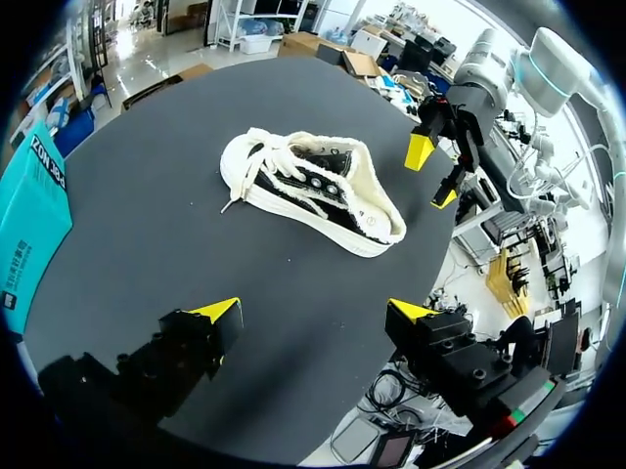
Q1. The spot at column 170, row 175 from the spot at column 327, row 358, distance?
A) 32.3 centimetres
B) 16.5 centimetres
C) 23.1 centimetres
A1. A) 32.3 centimetres

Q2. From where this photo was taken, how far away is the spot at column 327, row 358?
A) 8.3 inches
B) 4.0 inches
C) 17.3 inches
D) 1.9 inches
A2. A) 8.3 inches

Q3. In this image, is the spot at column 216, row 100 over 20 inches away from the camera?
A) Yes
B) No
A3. B) No

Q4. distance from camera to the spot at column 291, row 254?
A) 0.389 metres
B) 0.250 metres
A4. B) 0.250 metres

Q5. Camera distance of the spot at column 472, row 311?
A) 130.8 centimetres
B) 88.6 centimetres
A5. A) 130.8 centimetres

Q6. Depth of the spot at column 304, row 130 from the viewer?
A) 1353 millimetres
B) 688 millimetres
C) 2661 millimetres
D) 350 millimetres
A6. D) 350 millimetres

